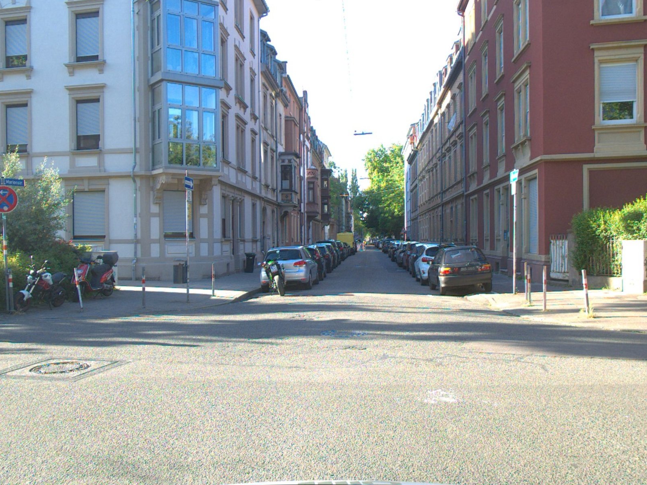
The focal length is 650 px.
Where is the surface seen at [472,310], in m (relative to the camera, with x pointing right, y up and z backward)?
(3.57, -1.56, -15.69)

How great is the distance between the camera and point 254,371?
309 inches

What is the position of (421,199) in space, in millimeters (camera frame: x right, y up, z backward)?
(10598, 4474, -70633)

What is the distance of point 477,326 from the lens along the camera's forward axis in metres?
12.1

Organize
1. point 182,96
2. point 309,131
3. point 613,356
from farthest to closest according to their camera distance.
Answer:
1. point 309,131
2. point 182,96
3. point 613,356

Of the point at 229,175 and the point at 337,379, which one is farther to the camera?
the point at 229,175

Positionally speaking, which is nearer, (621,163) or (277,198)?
(621,163)

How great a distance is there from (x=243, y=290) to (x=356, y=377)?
49.2ft

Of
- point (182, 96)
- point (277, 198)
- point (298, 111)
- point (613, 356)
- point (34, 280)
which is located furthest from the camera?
point (298, 111)

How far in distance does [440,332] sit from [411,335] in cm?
65

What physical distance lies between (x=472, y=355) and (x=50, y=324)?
359 inches

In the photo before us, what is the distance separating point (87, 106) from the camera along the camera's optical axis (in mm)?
25455

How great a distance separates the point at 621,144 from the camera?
2090 centimetres

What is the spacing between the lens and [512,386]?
6.84m

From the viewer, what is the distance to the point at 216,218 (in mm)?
26960

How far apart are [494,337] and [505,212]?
18455 millimetres

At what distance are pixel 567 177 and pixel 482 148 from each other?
479 inches

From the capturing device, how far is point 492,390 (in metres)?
6.69

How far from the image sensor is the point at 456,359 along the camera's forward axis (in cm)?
845

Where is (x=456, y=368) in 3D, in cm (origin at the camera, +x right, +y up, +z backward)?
(159, -144, -782)

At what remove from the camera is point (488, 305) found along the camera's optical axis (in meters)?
17.2

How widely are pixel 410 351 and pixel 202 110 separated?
1792 centimetres

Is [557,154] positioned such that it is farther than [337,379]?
Yes
